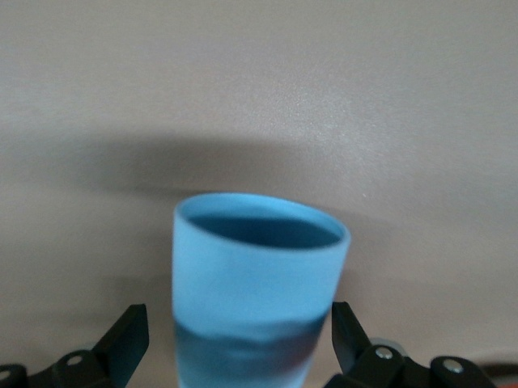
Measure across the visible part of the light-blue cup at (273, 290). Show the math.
Real size ≈ 7.0 cm
Edge pixels: (172, 290), (335, 290)
Apparent size = 335 - 172 = 163 px
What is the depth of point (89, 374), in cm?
9.5
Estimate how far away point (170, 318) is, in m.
0.180
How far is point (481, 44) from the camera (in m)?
0.158
